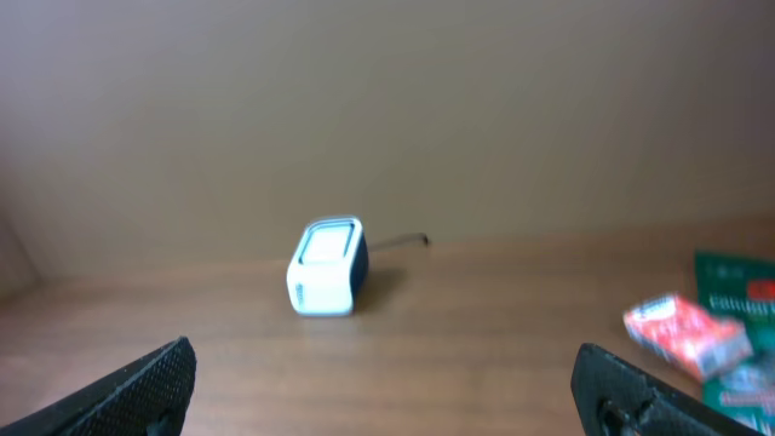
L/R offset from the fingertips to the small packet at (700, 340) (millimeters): right by 249
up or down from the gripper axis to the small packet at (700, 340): down
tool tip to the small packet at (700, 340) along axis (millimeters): 169
